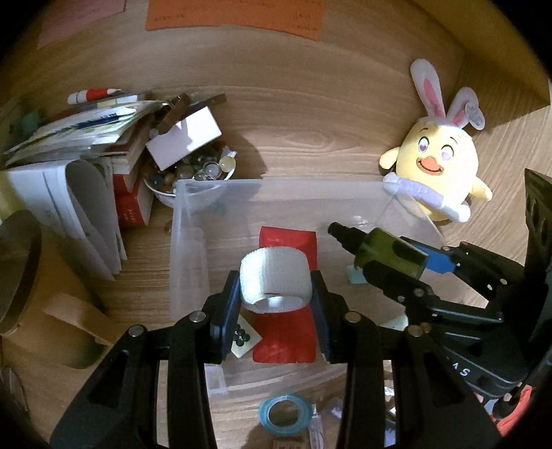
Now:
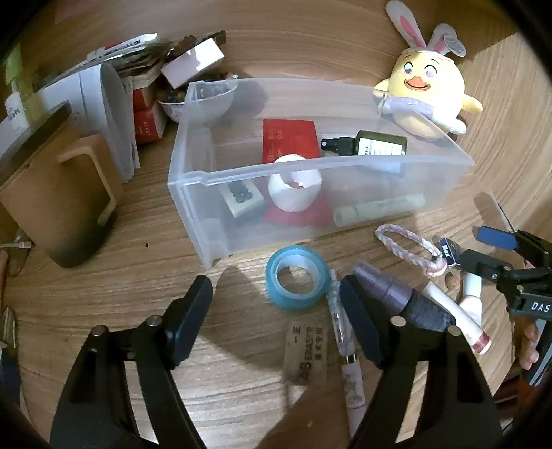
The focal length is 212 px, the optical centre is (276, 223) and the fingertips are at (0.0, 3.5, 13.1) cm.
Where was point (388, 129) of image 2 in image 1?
[389, 211]
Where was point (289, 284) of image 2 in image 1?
[278, 415]
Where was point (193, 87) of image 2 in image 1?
[182, 187]
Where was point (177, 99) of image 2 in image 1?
[165, 184]
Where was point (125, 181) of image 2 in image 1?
[111, 278]
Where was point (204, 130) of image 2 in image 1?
[195, 230]
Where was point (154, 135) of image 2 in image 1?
[140, 222]
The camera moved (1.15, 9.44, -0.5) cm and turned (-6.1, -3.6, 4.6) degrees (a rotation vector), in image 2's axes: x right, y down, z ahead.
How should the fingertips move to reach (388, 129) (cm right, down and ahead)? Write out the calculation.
Same point in image 1: (389, 211)
Lens distortion: too large to triangulate
Estimated depth: about 24.9 cm
Right of the camera: about 15.9 cm
Down from the camera: about -13.3 cm
Offset = (right, down, depth) - fingertips = (15.9, -13.3, 24.9) - (0.0, 3.5, 13.1) = (15.9, -16.8, 11.8) cm
Would closing now pinch that exact spot? no
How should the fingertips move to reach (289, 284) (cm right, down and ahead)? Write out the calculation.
Same point in image 1: (278, 415)
Lens distortion: too large to triangulate
Estimated depth: about 13.7 cm
Right of the camera = (x - centre x) * depth / focal length = (289 - 276) * 13.7 / 212 = 0.8 cm
Down from the camera = (y - centre y) * depth / focal length = (284 - 223) * 13.7 / 212 = 3.9 cm
Offset = (right, down, depth) - fingertips = (0.8, 3.9, 13.7) - (0.0, 3.5, 13.1) = (0.8, 0.4, 0.6) cm
Would closing now pinch that exact spot? yes
